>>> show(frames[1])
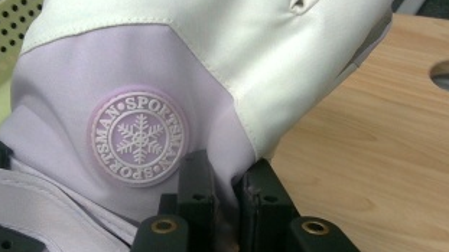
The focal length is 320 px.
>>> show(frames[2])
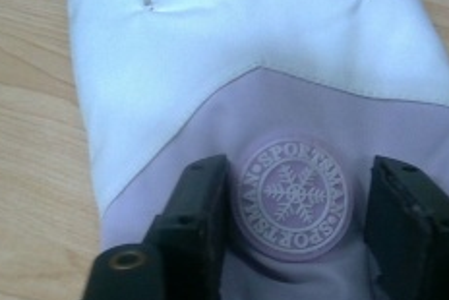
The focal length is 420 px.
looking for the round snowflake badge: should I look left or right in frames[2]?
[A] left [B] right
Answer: [B]
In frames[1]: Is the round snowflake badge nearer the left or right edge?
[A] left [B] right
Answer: [A]
